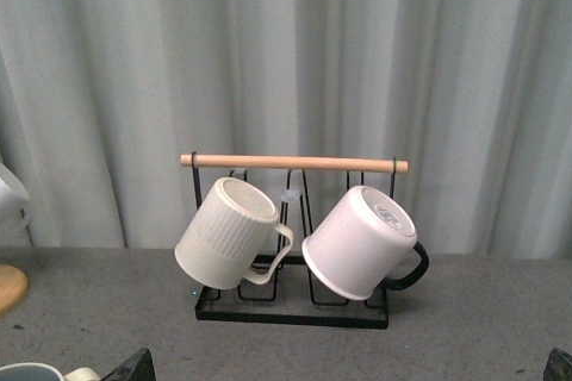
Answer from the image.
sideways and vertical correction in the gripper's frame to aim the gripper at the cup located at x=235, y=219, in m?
0.074 m left and 0.135 m down.
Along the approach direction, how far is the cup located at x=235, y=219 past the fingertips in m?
0.346 m.
